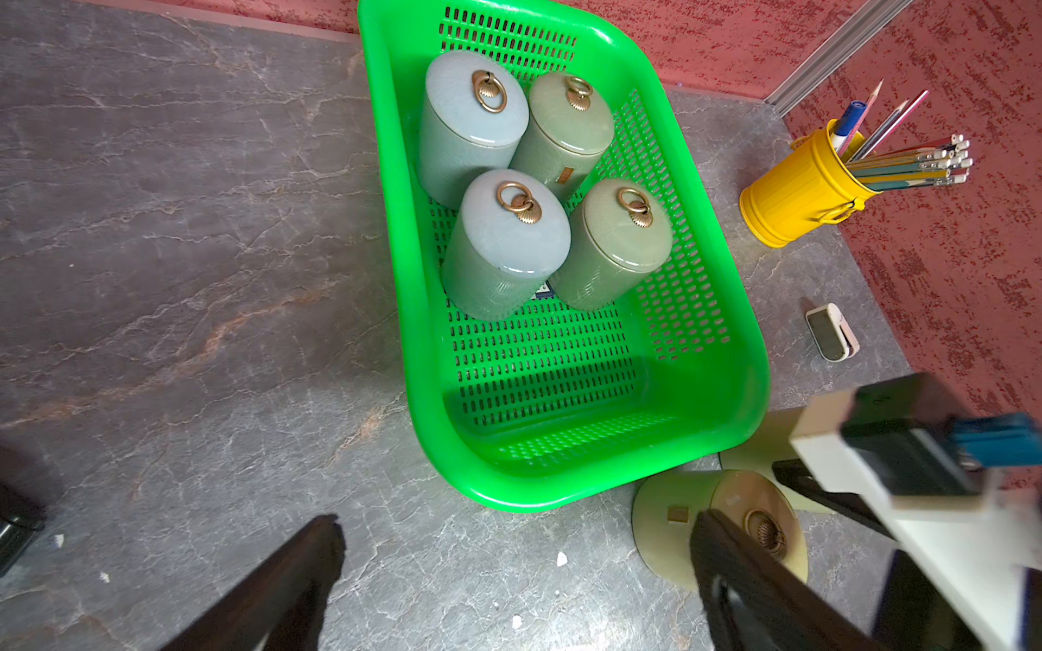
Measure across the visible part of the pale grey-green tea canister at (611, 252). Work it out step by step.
Actual size ≈ 7.3 cm
Edge pixels: (571, 214), (641, 281)
Size in the image = √((641 - 571)² + (281 - 214)²) = 97 px
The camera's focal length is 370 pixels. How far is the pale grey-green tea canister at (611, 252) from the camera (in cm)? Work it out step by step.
Depth = focal length · actual size / size in the image = 370 · 7.3 / 97 = 27.8 cm
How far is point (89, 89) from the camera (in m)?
0.27
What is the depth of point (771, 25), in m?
0.53
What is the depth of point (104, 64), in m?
0.28
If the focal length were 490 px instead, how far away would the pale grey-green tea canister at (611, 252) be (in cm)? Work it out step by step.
Depth = focal length · actual size / size in the image = 490 · 7.3 / 97 = 36.9 cm
